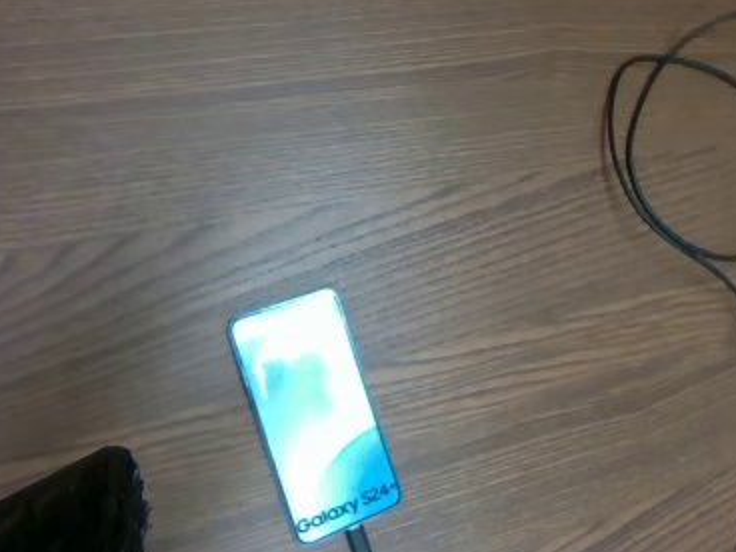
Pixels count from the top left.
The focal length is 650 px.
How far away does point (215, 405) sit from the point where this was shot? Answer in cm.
44.8cm
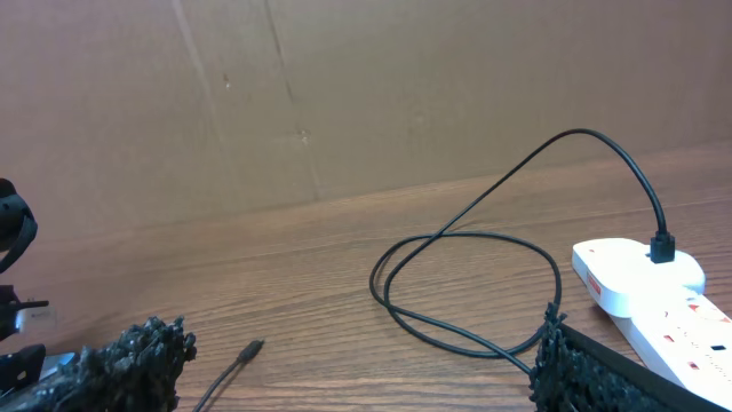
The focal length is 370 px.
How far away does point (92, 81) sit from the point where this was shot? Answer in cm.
61.9cm
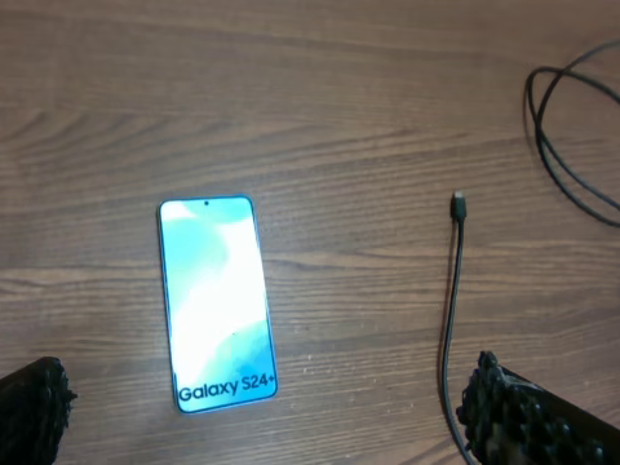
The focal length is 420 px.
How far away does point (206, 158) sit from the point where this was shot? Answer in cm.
34.6cm
